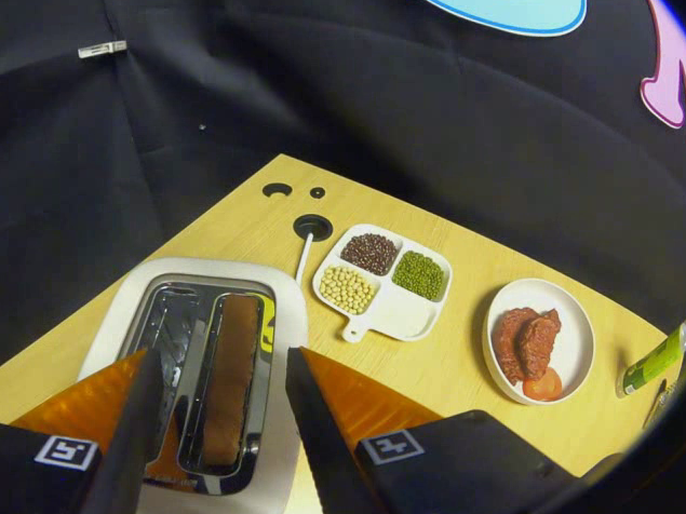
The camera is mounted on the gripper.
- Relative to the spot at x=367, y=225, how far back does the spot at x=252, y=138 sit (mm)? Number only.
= 166
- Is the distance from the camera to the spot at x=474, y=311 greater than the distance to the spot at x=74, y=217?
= no
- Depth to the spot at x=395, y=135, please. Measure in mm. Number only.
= 536
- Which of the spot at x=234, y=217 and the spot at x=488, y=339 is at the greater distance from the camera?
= spot at x=234, y=217
